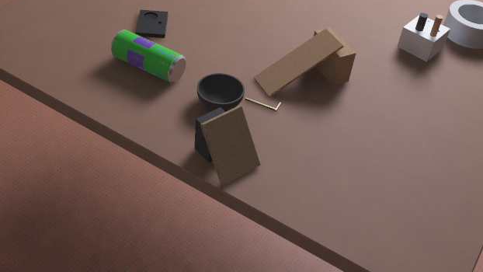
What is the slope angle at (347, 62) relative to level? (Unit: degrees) 90
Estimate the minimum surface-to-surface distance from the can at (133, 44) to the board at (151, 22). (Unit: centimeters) 4.3
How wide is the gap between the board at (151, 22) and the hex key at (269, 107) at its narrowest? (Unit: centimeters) 22.8
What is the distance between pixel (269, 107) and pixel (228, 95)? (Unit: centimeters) 7.6
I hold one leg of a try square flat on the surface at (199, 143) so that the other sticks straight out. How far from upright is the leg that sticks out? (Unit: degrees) 90
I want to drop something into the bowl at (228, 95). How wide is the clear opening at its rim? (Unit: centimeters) 7.7
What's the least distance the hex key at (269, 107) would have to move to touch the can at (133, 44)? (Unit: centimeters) 12.3
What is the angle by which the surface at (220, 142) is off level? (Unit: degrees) 54
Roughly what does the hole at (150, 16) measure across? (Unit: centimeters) 2.8
